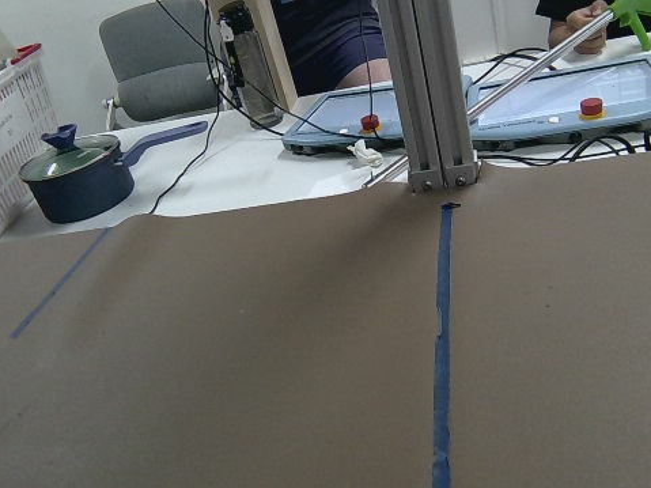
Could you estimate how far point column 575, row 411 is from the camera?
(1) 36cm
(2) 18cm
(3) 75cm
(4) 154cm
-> (1)
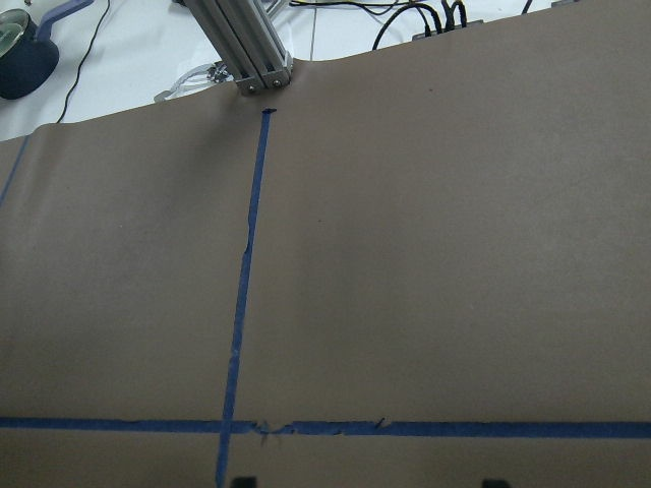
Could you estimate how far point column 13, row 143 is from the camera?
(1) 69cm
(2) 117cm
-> (1)
